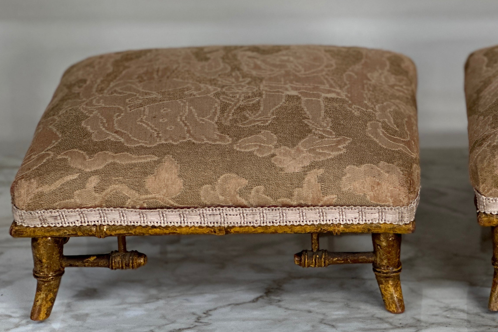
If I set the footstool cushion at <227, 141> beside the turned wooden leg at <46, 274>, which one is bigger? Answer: the footstool cushion
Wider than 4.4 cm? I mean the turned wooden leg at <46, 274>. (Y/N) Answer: N
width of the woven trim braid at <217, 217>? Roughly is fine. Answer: 1 cm
